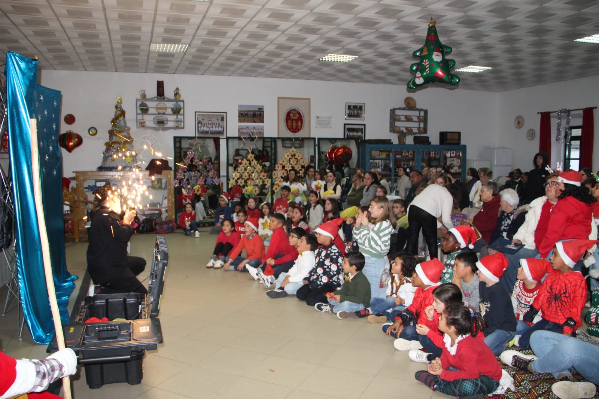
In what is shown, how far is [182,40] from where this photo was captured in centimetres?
769

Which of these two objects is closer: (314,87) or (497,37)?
(497,37)

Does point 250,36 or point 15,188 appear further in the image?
point 250,36

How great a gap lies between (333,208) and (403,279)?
2.76 metres

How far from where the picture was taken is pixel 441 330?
3322mm

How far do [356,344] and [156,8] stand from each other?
4905 mm

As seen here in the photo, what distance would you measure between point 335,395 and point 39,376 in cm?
199

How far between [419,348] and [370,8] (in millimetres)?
4388

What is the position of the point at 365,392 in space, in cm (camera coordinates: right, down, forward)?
(47, 139, 332)

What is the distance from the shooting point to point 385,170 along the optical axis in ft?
39.0

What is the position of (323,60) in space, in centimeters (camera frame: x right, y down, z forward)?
(49, -284, 940)

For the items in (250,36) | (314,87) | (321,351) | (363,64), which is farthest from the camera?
(314,87)

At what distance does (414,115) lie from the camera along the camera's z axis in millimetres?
12648

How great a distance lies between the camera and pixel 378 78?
37.6 feet

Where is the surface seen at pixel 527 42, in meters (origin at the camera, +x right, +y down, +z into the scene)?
(3.90, -2.69, 7.90)

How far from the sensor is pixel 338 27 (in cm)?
702

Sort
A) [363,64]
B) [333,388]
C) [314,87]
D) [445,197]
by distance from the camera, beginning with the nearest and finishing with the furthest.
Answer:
1. [333,388]
2. [445,197]
3. [363,64]
4. [314,87]

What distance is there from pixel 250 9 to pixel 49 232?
3.80 meters

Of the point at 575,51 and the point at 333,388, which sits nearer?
the point at 333,388

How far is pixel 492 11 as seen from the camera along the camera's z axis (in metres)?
6.22

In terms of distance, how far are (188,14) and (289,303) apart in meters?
4.12

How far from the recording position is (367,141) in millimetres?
11938

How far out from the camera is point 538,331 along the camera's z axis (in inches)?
142
